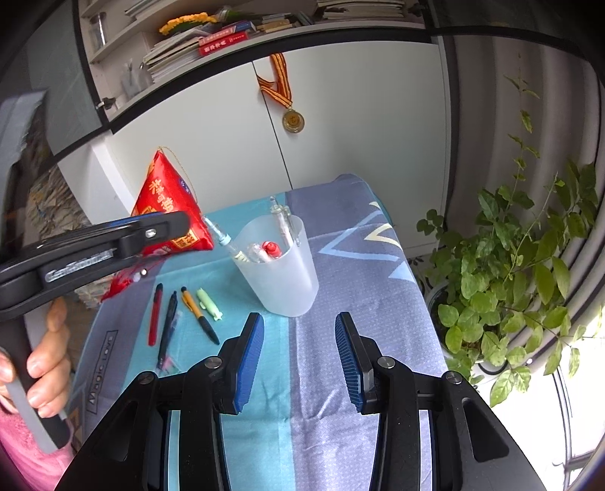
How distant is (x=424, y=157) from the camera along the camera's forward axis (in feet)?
1.980

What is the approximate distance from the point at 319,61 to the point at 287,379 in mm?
645

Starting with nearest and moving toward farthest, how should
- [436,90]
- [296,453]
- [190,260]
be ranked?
[296,453] → [190,260] → [436,90]

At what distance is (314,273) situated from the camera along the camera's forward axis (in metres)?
0.253

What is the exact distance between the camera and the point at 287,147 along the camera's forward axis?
0.588m

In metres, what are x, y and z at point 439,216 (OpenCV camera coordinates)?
(0.351, -0.105, 0.505)

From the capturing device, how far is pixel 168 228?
0.431 ft

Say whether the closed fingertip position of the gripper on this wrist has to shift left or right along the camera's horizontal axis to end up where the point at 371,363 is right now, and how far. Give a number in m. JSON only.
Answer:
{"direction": "right", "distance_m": 0.025}

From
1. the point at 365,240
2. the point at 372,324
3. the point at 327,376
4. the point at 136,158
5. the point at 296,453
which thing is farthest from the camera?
the point at 136,158

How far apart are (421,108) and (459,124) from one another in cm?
17.5

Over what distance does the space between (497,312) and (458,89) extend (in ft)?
2.109

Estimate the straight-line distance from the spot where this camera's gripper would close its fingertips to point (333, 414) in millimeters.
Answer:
112

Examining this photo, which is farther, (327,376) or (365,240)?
(365,240)

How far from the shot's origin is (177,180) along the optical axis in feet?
1.196

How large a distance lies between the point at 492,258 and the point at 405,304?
0.274 m

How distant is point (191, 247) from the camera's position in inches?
15.14

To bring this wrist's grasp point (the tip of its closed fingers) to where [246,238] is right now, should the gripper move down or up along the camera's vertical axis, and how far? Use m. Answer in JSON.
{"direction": "up", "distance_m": 0.057}

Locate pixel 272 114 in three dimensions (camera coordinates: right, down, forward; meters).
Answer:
(-0.073, -0.373, 0.520)

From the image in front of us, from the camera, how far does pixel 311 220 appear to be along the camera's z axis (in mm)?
374

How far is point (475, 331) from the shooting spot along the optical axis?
14.40 inches

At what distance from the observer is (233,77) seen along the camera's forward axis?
0.439 metres

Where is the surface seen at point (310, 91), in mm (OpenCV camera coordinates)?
(25, -421, 479)

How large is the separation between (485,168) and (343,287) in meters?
0.619

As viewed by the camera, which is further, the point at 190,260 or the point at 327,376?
the point at 190,260

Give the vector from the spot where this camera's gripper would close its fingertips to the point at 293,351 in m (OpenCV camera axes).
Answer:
(-0.008, 0.059, 0.097)

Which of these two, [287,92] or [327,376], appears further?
[287,92]

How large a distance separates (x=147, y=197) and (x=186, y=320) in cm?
22.1
